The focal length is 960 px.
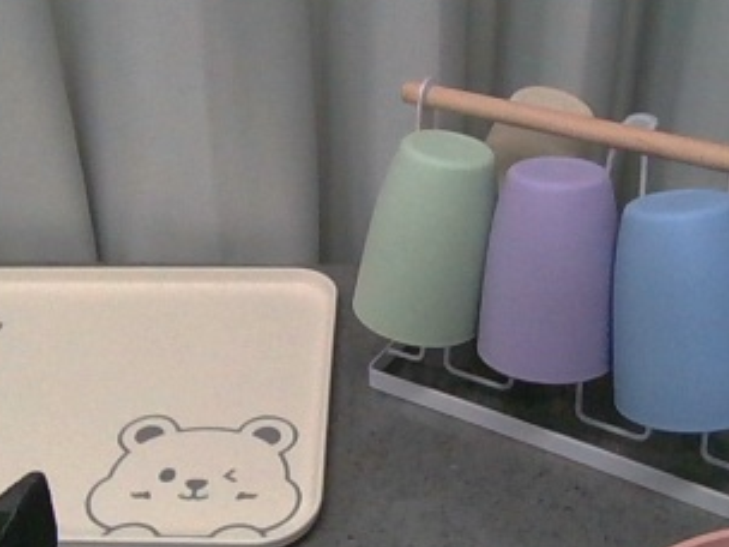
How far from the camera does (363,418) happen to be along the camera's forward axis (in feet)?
1.920

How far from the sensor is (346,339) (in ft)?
2.166

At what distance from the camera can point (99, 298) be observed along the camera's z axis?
0.705m

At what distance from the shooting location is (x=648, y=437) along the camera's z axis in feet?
1.807

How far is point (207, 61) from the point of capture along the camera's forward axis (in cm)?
65.5

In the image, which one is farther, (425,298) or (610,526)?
(425,298)

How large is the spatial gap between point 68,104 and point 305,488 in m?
0.350

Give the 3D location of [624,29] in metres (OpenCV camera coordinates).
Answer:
(0.185, -0.174, 0.685)

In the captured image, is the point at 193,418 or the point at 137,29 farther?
the point at 137,29

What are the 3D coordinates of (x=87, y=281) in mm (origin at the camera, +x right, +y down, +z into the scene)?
(-210, 6, 722)

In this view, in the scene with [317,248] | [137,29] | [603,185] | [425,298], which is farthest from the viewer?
[317,248]

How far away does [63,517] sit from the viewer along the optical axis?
50.9cm

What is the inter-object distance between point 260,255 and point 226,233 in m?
0.033

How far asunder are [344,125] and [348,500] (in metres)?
0.305

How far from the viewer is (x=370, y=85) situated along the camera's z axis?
0.693m

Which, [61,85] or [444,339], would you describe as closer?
[444,339]

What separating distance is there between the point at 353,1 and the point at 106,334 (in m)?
0.290

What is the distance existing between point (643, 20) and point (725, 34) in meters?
0.060

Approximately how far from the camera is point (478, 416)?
57.7 centimetres

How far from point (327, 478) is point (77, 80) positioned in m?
0.352

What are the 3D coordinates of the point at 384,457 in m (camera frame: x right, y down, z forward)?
(0.012, 0.107, 0.554)

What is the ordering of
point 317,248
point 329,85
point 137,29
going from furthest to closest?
point 317,248 → point 329,85 → point 137,29

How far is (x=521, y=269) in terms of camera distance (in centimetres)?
50.2
